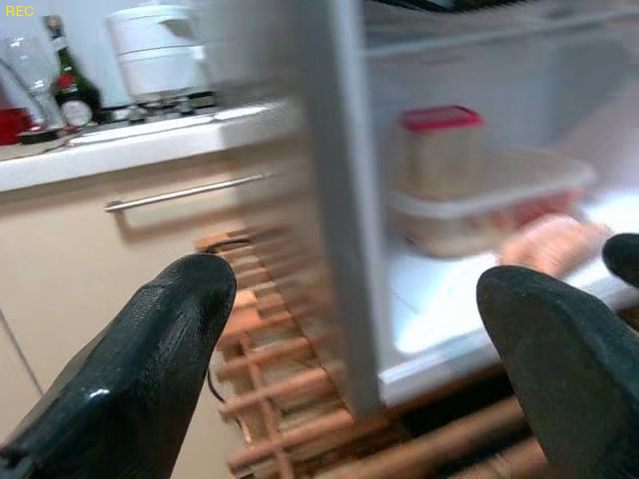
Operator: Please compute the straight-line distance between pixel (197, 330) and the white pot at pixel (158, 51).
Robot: 0.929 metres.
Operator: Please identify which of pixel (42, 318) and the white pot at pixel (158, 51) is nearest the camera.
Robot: Pixel (42, 318).
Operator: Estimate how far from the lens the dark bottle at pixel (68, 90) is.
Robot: 0.848 metres.
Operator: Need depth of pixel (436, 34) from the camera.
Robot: 0.312 metres.
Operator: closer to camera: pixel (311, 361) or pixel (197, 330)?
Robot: Pixel (197, 330).
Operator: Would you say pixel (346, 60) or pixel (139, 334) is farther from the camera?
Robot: Pixel (346, 60).
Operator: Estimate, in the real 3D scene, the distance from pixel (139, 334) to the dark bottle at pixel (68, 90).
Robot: 0.988 metres.
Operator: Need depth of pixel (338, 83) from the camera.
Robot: 0.193 metres.
